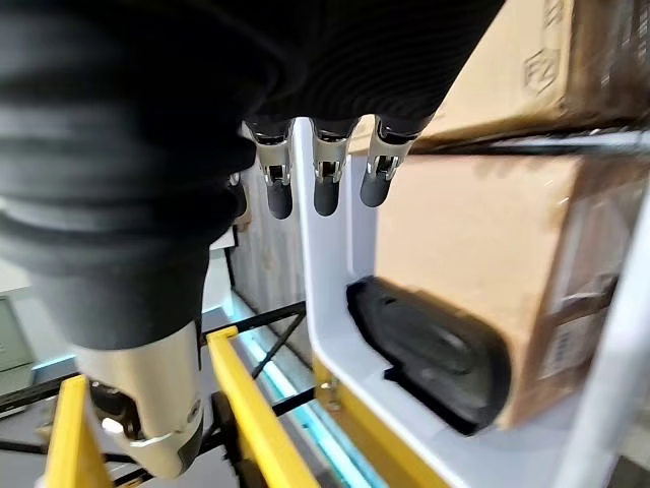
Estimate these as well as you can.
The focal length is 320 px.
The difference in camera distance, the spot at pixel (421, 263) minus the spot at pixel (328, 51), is 13.2 inches.
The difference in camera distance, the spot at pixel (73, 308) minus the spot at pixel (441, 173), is -11.5 inches.
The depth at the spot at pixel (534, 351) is 11.9 inches.
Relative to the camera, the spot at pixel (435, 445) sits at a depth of 14.1 inches.
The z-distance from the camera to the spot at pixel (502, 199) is 11.7 inches.
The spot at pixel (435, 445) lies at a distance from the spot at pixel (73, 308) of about 15.9 inches.
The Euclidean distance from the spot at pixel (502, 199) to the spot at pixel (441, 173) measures 2.9 inches.
